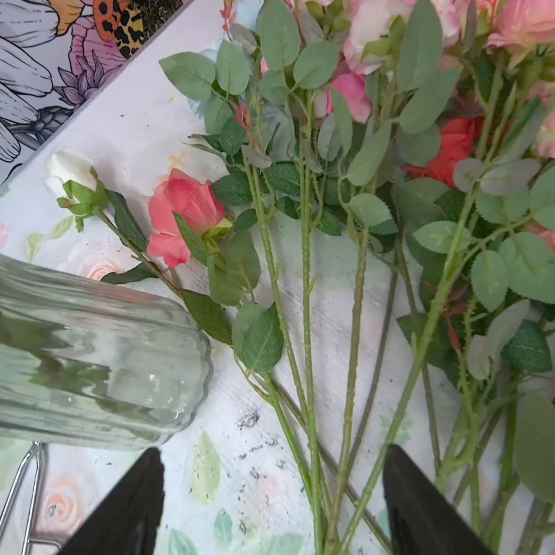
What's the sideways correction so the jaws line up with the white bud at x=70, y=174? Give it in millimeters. left: 187 millimeters
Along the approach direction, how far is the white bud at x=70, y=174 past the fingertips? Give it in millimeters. 247 millimeters
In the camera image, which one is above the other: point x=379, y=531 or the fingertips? the fingertips
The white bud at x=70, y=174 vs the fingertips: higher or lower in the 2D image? higher
